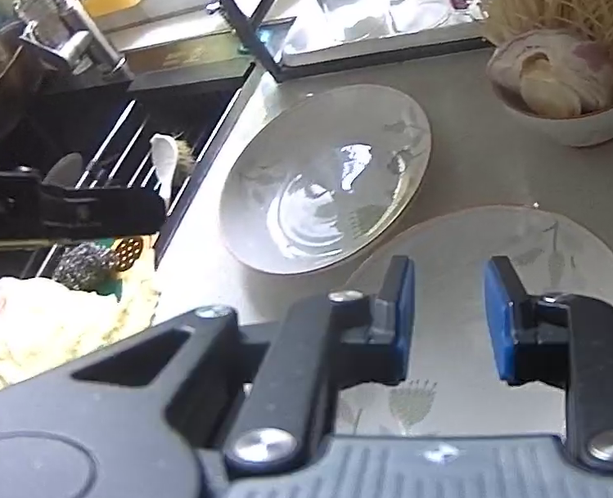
What distance separates the small bowl at x=588, y=131 from the camera?
A) 68.6 centimetres
B) 140.1 centimetres
C) 33.6 centimetres
Answer: C)
What distance is pixel x=471, y=107 from the camera at?
A) 46.4 centimetres
B) 176.6 centimetres
C) 23.8 centimetres
D) 90.5 centimetres
Answer: A)
Give the 3D distance separating the small bowl at x=588, y=131 and pixel x=603, y=264.
A) 20.4 centimetres
B) 9.4 centimetres
Answer: B)
Which is at less depth: pixel x=258, y=244 or pixel x=58, y=208?
A) pixel x=58, y=208
B) pixel x=258, y=244
Answer: A)
Range to pixel x=547, y=151?
A) 10.7 centimetres
B) 40.4 centimetres
C) 20.8 centimetres
Answer: B)
What's the z-distance of pixel x=603, y=264 from the camera?
A) 29.4 centimetres
B) 55.3 centimetres
C) 15.6 centimetres
Answer: A)
